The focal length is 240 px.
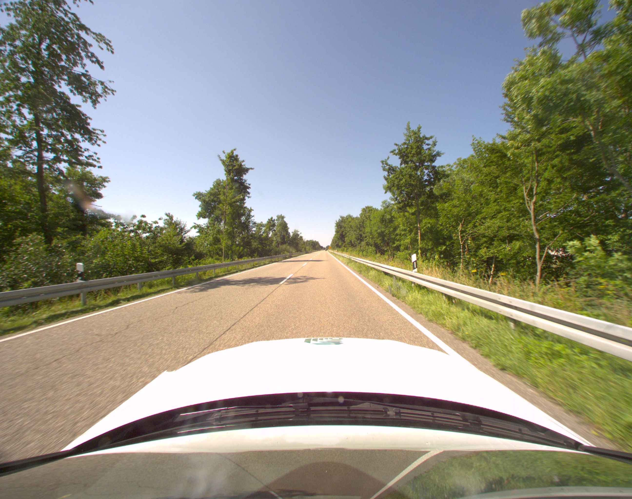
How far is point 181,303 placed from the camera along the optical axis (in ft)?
22.7

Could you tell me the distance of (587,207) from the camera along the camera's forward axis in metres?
10.5

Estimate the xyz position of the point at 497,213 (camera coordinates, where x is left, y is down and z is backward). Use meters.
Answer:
(-9.54, -1.87, -12.76)

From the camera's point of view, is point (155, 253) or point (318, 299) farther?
point (155, 253)

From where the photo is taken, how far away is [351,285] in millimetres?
9791

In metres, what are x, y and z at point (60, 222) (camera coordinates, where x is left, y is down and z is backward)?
(12.04, -1.15, -10.96)

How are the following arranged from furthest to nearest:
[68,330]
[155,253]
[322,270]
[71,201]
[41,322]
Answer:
[71,201] → [155,253] → [322,270] → [41,322] → [68,330]

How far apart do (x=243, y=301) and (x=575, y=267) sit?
8764mm

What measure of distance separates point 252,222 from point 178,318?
5139 centimetres

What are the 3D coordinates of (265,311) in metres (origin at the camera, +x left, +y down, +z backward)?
(1.36, 1.57, -5.90)

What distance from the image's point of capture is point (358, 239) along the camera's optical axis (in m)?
45.2

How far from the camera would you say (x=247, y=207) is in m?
54.6

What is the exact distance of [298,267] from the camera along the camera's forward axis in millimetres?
20789

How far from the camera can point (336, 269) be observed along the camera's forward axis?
18.1 meters

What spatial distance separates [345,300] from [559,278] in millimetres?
4840

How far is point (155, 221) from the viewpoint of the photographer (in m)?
19.4

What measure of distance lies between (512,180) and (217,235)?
33.0 m

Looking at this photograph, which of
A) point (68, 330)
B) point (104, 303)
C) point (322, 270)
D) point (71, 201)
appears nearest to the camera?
point (68, 330)

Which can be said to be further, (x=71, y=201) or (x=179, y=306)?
(x=71, y=201)

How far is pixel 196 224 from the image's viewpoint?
116 feet

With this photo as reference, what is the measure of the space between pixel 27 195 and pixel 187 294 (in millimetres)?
10092

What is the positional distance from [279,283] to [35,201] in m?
12.2

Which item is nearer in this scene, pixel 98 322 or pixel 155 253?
pixel 98 322
